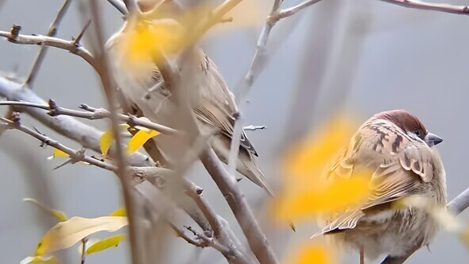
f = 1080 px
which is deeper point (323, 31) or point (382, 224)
Point (382, 224).
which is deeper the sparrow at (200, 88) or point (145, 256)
The sparrow at (200, 88).
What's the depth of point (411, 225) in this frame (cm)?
55.7 centimetres.
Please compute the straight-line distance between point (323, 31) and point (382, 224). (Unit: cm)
23.8 centimetres.
